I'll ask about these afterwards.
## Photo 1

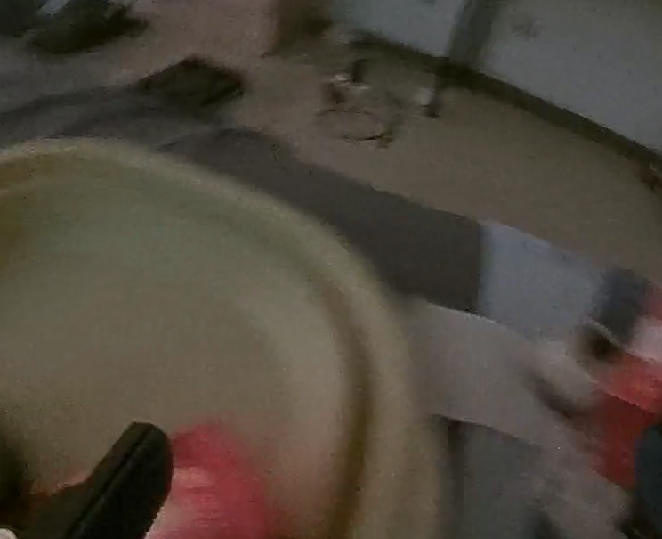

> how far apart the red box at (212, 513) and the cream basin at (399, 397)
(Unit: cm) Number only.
8.2
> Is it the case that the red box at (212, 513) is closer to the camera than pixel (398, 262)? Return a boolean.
true
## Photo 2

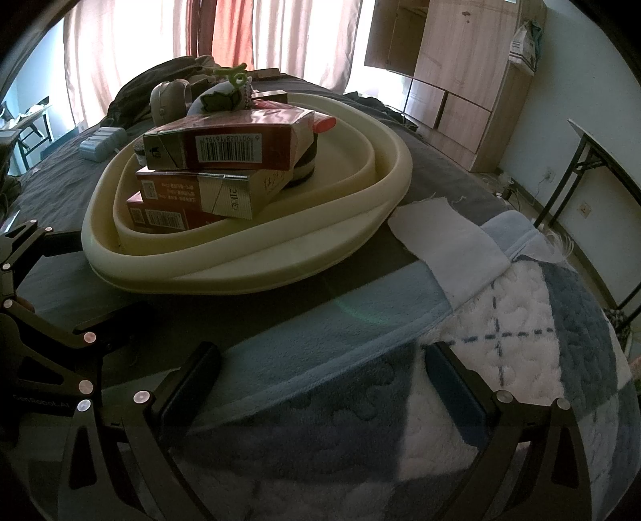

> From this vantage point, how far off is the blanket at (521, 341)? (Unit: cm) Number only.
10.4
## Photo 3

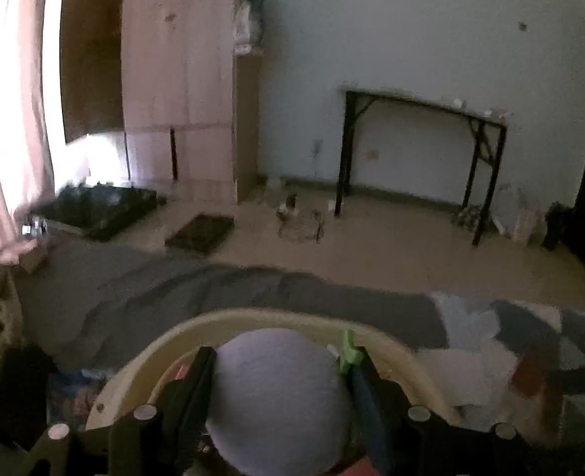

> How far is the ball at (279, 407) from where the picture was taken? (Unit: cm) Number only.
8.8
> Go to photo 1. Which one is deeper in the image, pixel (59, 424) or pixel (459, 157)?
pixel (459, 157)
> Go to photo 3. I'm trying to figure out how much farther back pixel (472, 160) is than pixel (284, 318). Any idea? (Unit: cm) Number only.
152.8
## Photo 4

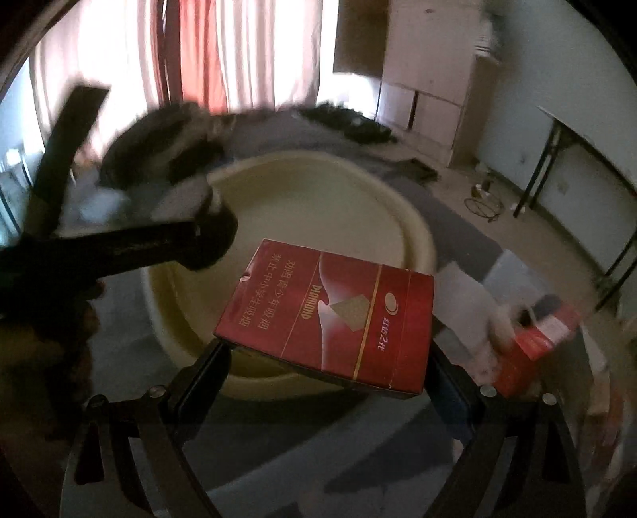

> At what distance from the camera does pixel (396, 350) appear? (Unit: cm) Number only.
8.9
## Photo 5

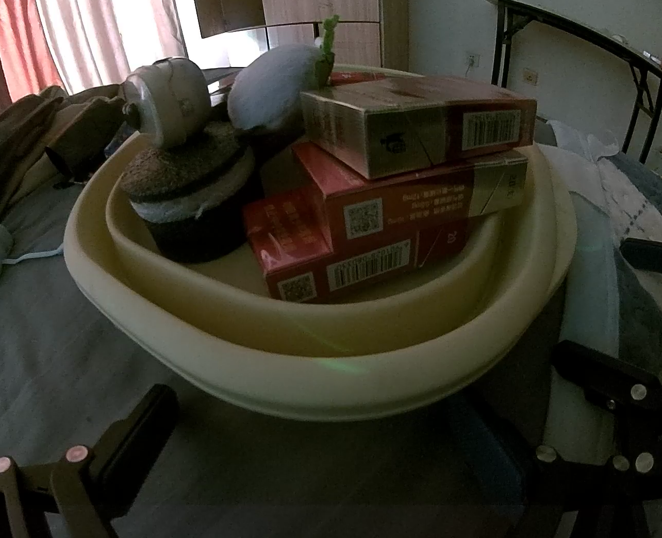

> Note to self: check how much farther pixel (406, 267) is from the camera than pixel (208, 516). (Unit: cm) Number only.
3.9
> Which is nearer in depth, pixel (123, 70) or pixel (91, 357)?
pixel (91, 357)
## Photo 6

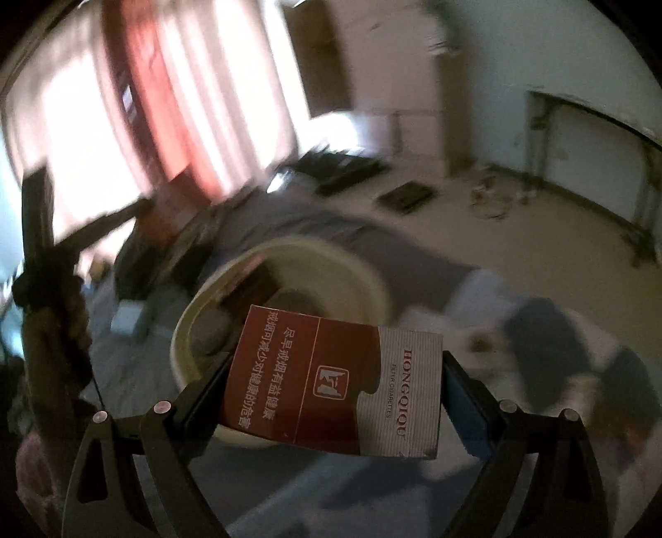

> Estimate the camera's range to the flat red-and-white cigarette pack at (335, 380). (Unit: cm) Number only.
9.1
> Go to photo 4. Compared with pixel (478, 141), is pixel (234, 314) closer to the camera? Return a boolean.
true
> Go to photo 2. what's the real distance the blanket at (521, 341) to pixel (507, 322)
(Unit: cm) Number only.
1.5
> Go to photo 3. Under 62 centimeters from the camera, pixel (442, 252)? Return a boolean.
false
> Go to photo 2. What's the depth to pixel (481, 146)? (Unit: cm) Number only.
121.4
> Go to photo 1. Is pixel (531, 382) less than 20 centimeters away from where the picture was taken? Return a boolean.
false
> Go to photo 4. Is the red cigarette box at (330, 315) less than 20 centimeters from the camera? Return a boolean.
true
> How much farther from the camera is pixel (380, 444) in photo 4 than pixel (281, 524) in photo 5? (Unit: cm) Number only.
9.4
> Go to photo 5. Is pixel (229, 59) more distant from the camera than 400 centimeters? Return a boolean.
false
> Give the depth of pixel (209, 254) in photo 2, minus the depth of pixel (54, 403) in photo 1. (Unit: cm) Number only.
-10.8
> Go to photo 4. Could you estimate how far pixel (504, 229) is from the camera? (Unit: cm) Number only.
114.9
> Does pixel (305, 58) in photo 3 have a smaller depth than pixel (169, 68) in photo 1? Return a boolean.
false
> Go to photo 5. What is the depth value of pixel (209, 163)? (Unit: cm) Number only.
11.1
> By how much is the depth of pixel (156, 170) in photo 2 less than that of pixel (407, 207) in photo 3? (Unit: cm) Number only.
189.3
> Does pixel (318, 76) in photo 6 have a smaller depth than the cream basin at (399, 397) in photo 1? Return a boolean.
false
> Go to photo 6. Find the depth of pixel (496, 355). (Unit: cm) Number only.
23.2
